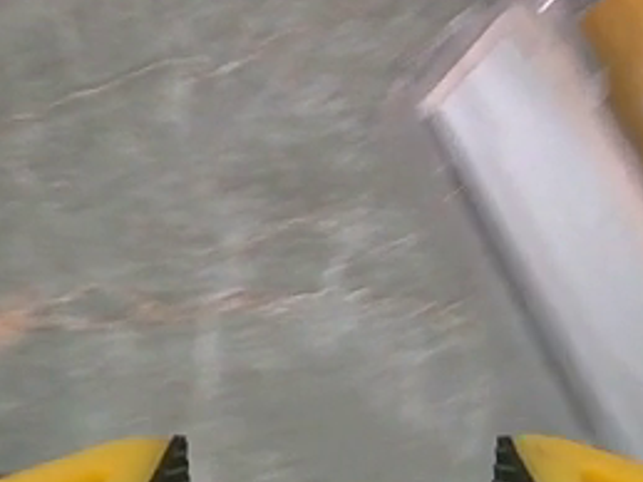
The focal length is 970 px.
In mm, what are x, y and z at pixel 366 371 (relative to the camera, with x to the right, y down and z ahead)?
(11, 30, 238)

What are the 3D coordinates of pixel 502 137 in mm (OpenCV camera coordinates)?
(36, -21, 192)

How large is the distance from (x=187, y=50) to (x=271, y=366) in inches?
3.33

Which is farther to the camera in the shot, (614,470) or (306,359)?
(306,359)

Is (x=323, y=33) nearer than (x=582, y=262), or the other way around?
(x=582, y=262)

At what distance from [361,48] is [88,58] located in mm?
78

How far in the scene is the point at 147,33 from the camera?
258 mm

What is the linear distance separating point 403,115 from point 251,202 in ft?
0.146

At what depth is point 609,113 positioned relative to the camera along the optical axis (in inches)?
6.89

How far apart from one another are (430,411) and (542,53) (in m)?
0.094

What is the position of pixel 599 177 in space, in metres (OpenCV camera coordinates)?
(0.050, -0.012, 0.175)

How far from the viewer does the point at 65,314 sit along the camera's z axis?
0.865ft

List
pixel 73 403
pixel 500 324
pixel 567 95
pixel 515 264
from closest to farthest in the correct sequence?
pixel 567 95 < pixel 515 264 < pixel 500 324 < pixel 73 403

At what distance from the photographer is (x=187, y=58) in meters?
0.254

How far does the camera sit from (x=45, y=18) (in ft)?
0.880

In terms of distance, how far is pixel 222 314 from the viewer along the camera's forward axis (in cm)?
24.9

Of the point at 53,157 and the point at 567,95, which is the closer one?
the point at 567,95

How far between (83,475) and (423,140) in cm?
16.2

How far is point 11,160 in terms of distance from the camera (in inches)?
10.64

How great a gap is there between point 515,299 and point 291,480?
0.229ft

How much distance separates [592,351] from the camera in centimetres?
19.5

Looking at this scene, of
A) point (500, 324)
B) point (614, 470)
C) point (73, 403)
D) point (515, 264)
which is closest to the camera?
point (614, 470)

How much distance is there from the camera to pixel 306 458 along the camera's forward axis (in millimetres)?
242
